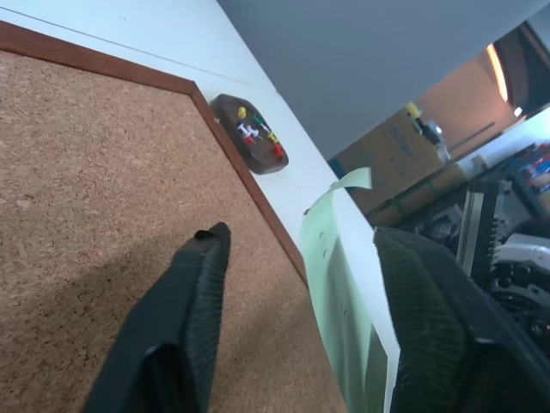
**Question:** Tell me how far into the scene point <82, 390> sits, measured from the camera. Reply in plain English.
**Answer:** Around 107 millimeters.

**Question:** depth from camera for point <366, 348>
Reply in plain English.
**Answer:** Looks like 139 millimeters.

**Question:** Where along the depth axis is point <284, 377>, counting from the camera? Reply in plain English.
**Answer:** It's about 185 millimeters away.

